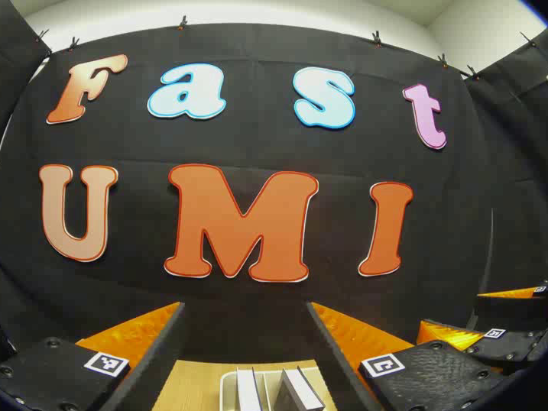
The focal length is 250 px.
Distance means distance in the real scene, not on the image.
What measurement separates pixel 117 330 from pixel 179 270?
515mm

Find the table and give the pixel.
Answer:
[192, 403]

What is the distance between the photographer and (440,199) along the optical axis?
0.695 metres

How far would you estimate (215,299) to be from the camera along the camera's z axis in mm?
590

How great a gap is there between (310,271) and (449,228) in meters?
0.541

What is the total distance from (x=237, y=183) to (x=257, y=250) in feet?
0.643

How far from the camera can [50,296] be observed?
517 millimetres

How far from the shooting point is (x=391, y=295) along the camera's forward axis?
2.206 feet

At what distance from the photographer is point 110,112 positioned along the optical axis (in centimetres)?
55.1

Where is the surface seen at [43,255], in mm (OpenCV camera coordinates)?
(-737, 203, 515)

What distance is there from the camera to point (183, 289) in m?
0.576

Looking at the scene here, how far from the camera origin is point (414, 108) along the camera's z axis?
2.217ft

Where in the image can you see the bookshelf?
[225,403]

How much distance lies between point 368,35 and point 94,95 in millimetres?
1021

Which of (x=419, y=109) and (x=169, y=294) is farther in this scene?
(x=419, y=109)

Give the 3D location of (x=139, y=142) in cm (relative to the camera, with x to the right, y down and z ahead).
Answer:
(-35.4, -19.0, 55.8)

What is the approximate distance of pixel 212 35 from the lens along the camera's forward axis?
0.586m
